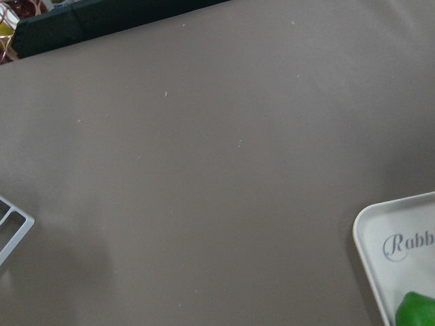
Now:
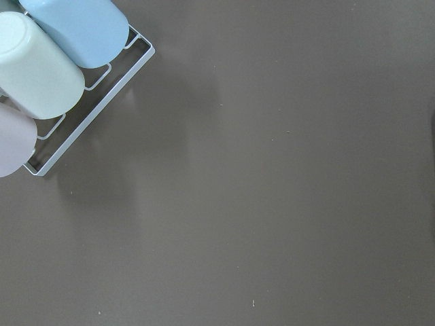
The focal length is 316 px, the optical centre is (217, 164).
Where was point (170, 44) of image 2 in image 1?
[50, 210]
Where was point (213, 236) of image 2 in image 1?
out of view
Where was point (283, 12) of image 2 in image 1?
[168, 157]
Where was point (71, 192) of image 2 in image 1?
out of view
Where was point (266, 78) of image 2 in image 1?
[160, 230]
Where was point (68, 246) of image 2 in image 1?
out of view
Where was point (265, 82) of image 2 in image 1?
[160, 235]
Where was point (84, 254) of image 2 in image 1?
out of view
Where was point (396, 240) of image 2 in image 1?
out of view
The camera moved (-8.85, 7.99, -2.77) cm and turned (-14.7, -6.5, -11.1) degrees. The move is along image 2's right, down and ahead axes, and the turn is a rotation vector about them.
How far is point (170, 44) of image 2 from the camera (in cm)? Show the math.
Match in image 1: (50, 210)
Lens distortion: small
Without the rotation = (50, 210) rotated by (14.7, 6.5, 11.1) degrees = (95, 100)
Shift in x = 95 − 170 = -75 px
Pixels from centre = 95 − 217 = -122 px
Depth = (focal length × move right − pixels from centre × move ahead) / shift = (316 × (-8.85) − (-122) × (-2.77)) / (-75) = (-2796.6 − 337.94) / (-75) = -3134.54 / (-75) = 41.8 cm
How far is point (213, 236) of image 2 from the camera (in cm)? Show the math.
Match in image 1: out of view, so can't triangulate
Depth ≈ 37.9 cm
